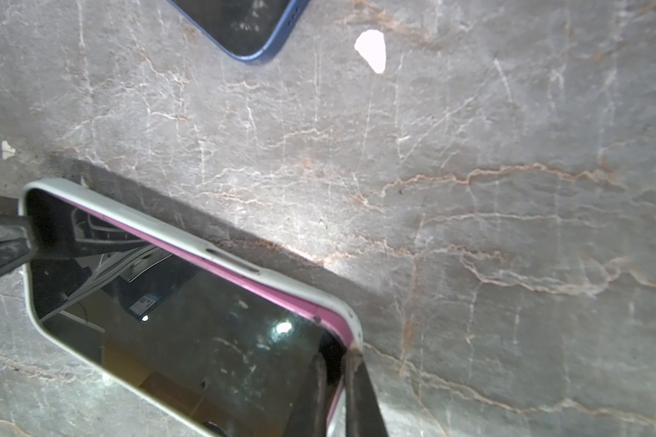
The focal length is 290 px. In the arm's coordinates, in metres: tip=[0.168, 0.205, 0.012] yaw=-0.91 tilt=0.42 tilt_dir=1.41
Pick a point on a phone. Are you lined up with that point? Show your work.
Phone: at (206, 331)
Spot straight below the gripper: (342, 340)
Offset right in the picture ≈ -0.054 m
Offset up in the picture ≈ -0.001 m
Picture right, in the arm's axes = (cos(yaw), sin(yaw)) = (cos(-0.91), sin(-0.91)) = (0.614, -0.790)
Picture up, in the arm's axes = (-sin(yaw), cos(yaw)) = (0.790, 0.614)
Move = offset right * picture right + offset up * picture up = -0.054 * (0.614, -0.790) + (-0.001) * (0.790, 0.614) = (-0.034, 0.042) m
New position = tip + move = (0.168, 0.205) + (-0.034, 0.042) = (0.134, 0.247) m
Length of the move = sqrt((-0.034)^2 + 0.042^2) = 0.054 m
Lined up (within 0.02 m)? 0.054 >= 0.02, so no
